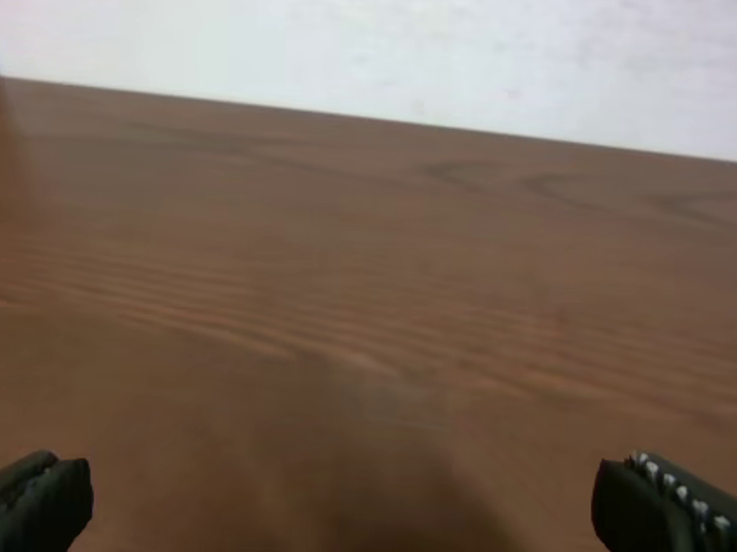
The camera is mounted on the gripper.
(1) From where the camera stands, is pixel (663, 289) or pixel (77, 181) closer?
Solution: That's pixel (663, 289).
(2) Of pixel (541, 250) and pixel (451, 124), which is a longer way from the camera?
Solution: pixel (451, 124)
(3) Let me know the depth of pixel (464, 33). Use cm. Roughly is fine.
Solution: Looks like 54 cm.
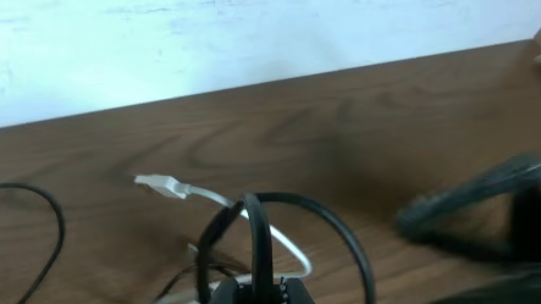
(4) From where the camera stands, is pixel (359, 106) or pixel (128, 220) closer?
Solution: That's pixel (128, 220).
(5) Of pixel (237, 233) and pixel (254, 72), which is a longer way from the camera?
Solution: pixel (254, 72)
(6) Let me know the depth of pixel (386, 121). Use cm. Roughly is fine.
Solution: Looks like 62 cm.
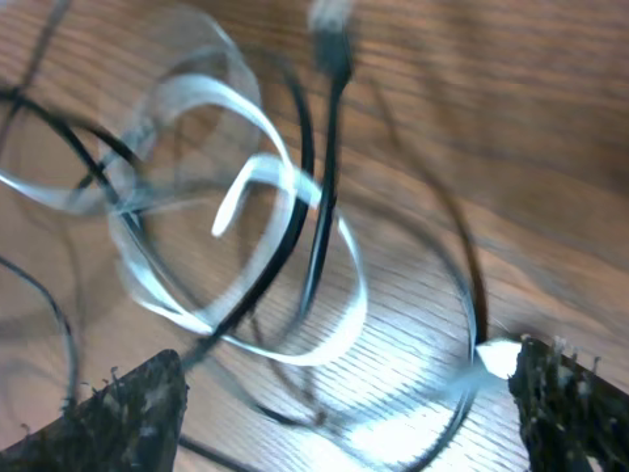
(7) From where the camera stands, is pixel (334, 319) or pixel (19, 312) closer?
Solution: That's pixel (334, 319).
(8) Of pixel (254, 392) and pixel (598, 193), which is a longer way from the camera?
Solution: pixel (254, 392)
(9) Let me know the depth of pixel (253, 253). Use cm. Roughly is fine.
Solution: Looks like 24 cm.
